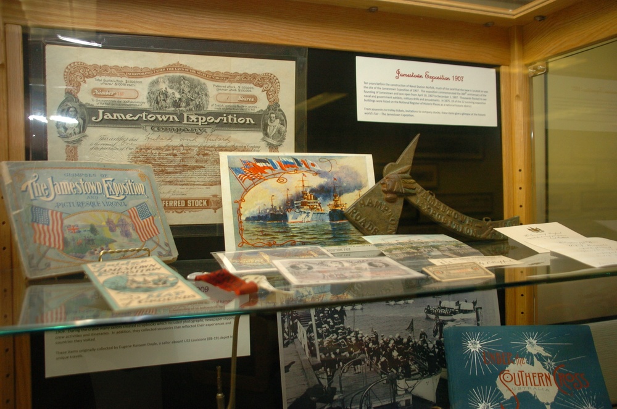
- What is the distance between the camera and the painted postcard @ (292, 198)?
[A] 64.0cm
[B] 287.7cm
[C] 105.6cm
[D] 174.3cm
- [A] 64.0cm
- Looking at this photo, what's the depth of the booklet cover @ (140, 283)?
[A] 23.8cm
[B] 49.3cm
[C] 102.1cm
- [B] 49.3cm
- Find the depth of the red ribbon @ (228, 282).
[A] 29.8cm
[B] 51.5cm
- [B] 51.5cm
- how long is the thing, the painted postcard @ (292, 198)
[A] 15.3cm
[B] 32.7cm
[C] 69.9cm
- [A] 15.3cm
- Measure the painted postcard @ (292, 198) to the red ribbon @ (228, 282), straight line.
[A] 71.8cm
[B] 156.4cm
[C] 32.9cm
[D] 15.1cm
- [D] 15.1cm
